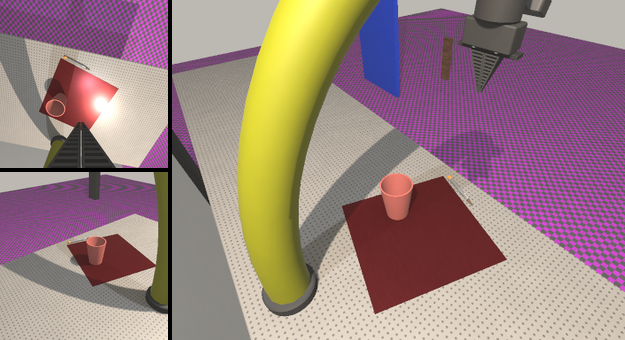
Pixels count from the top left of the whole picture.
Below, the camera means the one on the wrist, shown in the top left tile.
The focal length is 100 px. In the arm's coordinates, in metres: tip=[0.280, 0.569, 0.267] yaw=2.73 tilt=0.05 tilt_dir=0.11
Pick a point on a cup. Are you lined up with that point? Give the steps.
Cup: pixel (56, 105)
Going straight down, the gripper lands at: (83, 76)
Error right in the image ≈ -0.109 m
Error up in the image ≈ -0.117 m
Image right, in the arm's axes = (cos(yaw), sin(yaw)) = (cos(2.73), sin(2.73)) = (-0.916, 0.400)
Image up, in the arm's axes = (-sin(yaw), cos(yaw)) = (-0.400, -0.916)
Move = error right * image right + error up * image up = -0.109 * (-0.916, 0.400) + (-0.117) * (-0.400, -0.916) = (0.147, 0.064) m
Target = tip + move = (0.280, 0.569) + (0.147, 0.064) = (0.427, 0.633) m
Length of the move = sqrt(0.147^2 + 0.064^2) = 0.160 m
Lined up (within 0.02 m)? 0.160 >= 0.02, so no
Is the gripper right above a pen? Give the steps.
Pen: pixel (76, 62)
Going straight down, the gripper lands at: (83, 76)
Error right in the image ≈ -0.028 m
Error up in the image ≈ 0.050 m
Image right, in the arm's axes = (cos(yaw), sin(yaw)) = (cos(2.73), sin(2.73)) = (-0.916, 0.400)
Image up, in the arm's axes = (-sin(yaw), cos(yaw)) = (-0.400, -0.916)
Move = error right * image right + error up * image up = -0.028 * (-0.916, 0.400) + 0.050 * (-0.400, -0.916) = (0.006, -0.057) m
Target = tip + move = (0.280, 0.569) + (0.006, -0.057) = (0.286, 0.512) m
Length of the move = sqrt(0.006^2 + (-0.057)^2) = 0.057 m
Lined up (within 0.02 m)? 0.057 >= 0.02, so no
